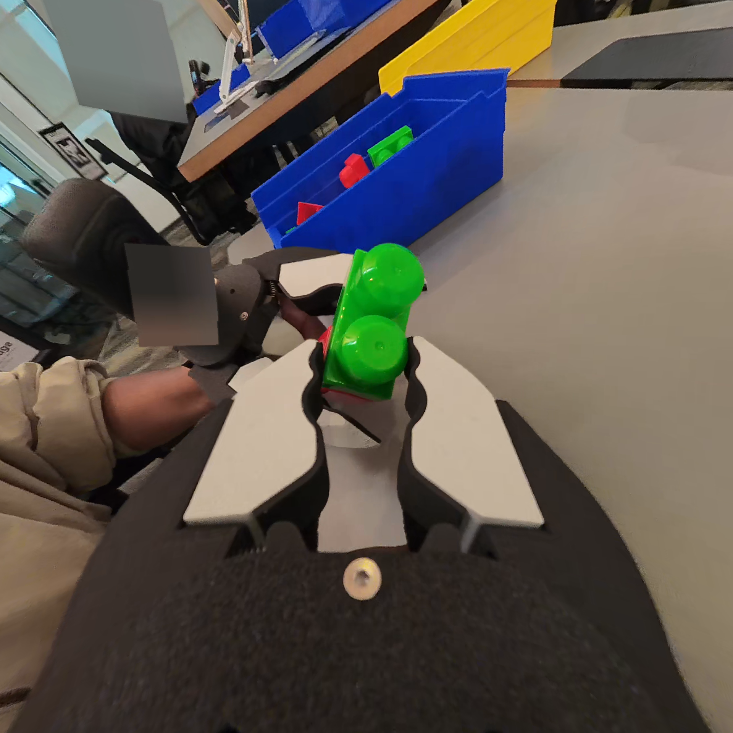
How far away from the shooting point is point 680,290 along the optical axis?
215 mm

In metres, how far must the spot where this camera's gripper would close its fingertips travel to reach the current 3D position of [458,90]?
0.407

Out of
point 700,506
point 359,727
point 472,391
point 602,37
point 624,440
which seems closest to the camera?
point 359,727

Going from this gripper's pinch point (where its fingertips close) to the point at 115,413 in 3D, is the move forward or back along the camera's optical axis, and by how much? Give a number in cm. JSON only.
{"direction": "forward", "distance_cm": 22.8}

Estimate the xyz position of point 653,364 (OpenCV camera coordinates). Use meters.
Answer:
(0.183, -0.001, 0.197)

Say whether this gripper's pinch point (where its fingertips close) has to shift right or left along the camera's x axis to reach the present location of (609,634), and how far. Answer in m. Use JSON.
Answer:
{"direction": "right", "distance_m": 0.037}

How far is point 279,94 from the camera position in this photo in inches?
22.49

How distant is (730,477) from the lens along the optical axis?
0.154 meters

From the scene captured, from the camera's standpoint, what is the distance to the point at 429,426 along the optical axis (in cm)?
8.3

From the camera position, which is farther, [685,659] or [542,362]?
[542,362]

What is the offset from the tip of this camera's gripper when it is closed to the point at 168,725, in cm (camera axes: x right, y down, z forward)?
(-2.3, 5.2, -10.7)

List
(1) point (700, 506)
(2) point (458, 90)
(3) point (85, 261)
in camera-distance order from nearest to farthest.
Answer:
1. (3) point (85, 261)
2. (1) point (700, 506)
3. (2) point (458, 90)

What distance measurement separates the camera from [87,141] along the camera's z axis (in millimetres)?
1492

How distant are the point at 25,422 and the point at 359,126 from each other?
21.92 inches

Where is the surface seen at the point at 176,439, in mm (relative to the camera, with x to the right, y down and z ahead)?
(-272, 105, 440)

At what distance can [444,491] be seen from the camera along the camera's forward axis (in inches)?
2.63

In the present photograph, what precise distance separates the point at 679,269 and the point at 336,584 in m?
0.309

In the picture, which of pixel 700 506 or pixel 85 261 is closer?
pixel 85 261

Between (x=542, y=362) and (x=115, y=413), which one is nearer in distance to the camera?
(x=542, y=362)

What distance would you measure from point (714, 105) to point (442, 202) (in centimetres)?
26.1

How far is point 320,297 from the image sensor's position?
0.191 metres

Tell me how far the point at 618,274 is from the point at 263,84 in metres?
0.697

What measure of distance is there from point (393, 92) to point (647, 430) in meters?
0.663

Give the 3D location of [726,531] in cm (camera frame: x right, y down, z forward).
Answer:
(16.9, 7.8, 14.4)

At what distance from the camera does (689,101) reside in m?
0.315

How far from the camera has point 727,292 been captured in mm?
201

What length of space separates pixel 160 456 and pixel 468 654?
0.555 metres
